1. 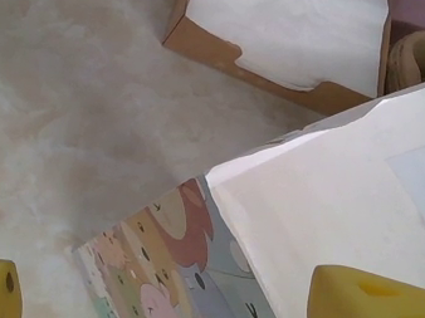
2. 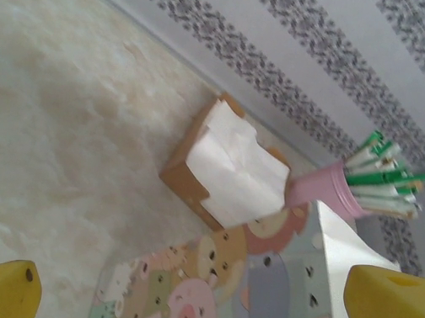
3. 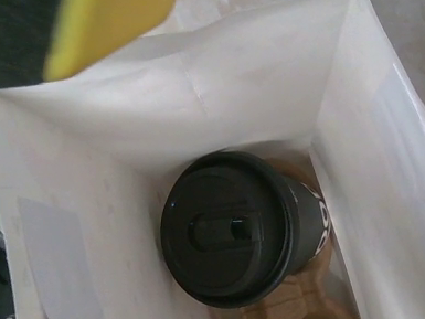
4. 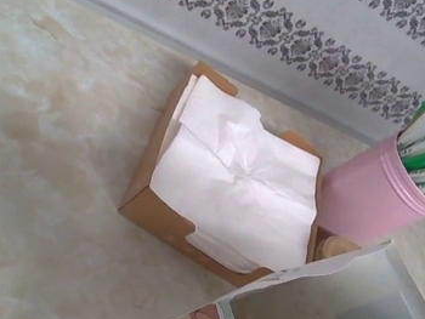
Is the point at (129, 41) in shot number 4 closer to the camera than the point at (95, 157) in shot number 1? No.
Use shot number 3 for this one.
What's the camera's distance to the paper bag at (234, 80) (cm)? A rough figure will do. Approximately 17 cm.
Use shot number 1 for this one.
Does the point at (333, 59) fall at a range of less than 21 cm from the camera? No.
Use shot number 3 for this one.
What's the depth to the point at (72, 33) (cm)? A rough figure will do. Approximately 8 cm.
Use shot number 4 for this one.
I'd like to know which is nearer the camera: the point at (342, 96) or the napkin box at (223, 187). The napkin box at (223, 187).
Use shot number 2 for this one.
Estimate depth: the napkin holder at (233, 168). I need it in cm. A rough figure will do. Approximately 55 cm.
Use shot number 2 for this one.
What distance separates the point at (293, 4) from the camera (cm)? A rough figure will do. Approximately 58 cm.
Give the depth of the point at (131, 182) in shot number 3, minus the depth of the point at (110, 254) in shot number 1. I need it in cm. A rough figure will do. -6 cm.
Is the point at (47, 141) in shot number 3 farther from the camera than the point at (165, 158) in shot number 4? No.
